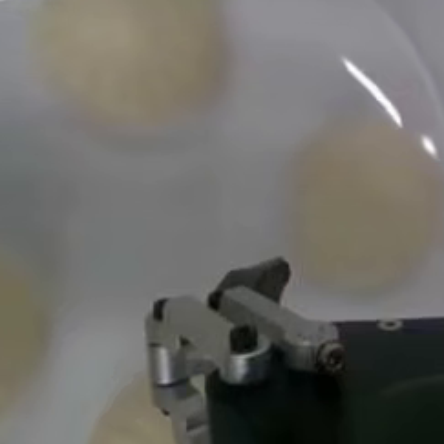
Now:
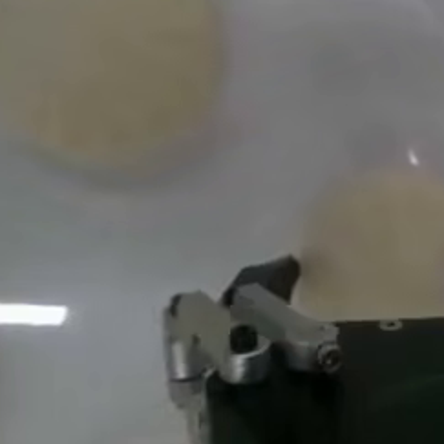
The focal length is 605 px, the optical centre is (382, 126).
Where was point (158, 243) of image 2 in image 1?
[181, 192]
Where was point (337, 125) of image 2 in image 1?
[315, 96]
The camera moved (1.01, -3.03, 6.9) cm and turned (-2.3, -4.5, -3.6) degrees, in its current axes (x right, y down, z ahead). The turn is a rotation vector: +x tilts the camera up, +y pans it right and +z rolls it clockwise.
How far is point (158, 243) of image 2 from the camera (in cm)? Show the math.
Match in image 1: (181, 192)
Lens distortion: small
Corrected for the turn = (181, 192) rotated by (2.3, 4.5, 3.6) degrees = (230, 155)
Parallax in y = 155 - 243 = -88 px
Pixels from centre = 155 - 126 = 29 px
Depth = (focal length * move down - pixels from centre * move ahead) / parallax = (605 * (-3.03) - 29 * 6.9) / (-88) = (-1833.15 - 200.1) / (-88) = -2033.25 / (-88) = 23.1 cm
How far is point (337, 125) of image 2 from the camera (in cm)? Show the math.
Match in image 1: (315, 96)
Lens distortion: small
Corrected for the turn = (315, 96) rotated by (2.3, 4.5, 3.6) degrees = (365, 69)
Parallax in y = 69 - 125 = -56 px
Pixels from centre = 69 - 126 = -57 px
Depth = (focal length * move down - pixels from centre * move ahead) / parallax = (605 * (-3.03) - (-57) * 6.9) / (-56) = (-1833.15 - (-393.3)) / (-56) = -1439.85 / (-56) = 25.7 cm
